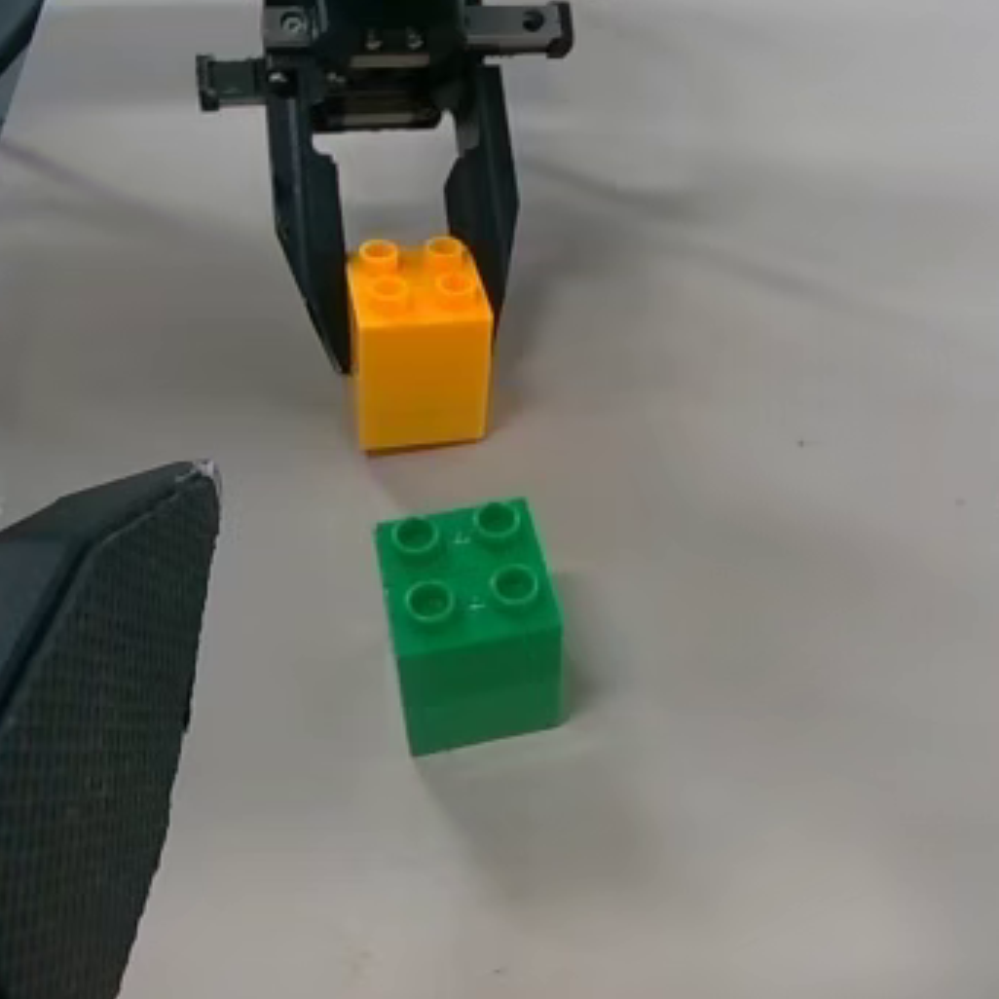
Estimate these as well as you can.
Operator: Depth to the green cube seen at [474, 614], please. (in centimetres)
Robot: 20.0 centimetres
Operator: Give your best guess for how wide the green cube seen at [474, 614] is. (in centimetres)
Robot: 2.9 centimetres
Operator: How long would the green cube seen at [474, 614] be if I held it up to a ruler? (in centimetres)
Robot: 4.2 centimetres
